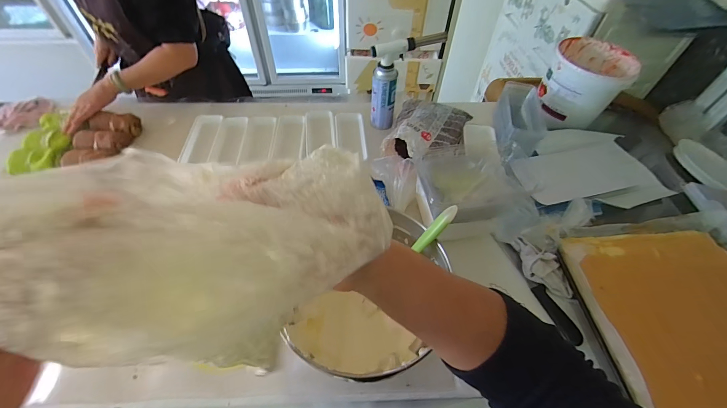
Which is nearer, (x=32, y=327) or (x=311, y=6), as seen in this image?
(x=32, y=327)

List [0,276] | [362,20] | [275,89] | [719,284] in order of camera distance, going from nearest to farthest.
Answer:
1. [0,276]
2. [719,284]
3. [362,20]
4. [275,89]

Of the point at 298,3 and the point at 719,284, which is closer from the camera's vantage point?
the point at 719,284

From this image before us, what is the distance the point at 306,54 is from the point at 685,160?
85.87 inches

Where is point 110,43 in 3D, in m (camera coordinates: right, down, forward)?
(-0.740, -0.469, 0.938)

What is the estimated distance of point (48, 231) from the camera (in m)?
0.13

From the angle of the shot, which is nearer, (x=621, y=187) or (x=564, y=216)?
(x=564, y=216)

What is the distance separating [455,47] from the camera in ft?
6.01

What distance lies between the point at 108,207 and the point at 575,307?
0.74 metres

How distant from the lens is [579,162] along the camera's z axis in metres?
0.93

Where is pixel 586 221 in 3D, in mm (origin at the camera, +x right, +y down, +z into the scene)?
(474, 36, 681)

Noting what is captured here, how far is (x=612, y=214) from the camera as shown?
93.9 cm

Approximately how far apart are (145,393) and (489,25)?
1.83m

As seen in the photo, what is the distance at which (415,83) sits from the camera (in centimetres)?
211.2

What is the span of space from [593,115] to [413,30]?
136.7 cm

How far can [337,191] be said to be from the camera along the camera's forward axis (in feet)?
0.55

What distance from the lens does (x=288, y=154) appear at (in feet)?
2.81

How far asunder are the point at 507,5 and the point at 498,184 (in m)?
1.14

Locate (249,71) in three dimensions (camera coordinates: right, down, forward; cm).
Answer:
(-83.8, -97.7, 236.3)

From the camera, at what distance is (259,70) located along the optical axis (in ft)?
7.43

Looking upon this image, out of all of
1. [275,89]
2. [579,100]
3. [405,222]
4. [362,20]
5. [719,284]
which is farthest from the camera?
[275,89]

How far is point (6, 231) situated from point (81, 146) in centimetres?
92.6

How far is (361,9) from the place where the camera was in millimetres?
1871
